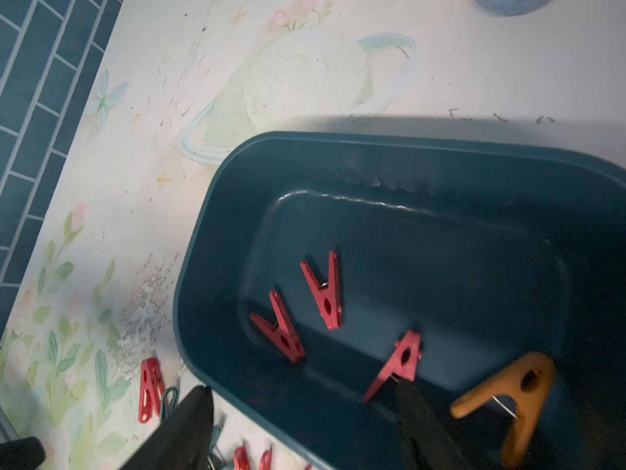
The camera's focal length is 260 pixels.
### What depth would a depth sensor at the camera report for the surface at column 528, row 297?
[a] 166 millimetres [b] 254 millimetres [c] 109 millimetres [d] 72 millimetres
[a]

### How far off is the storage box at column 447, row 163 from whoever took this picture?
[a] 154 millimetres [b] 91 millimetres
[a]

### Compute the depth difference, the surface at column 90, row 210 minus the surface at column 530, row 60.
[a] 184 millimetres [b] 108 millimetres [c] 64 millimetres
[a]

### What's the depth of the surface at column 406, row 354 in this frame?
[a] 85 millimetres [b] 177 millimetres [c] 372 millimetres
[b]

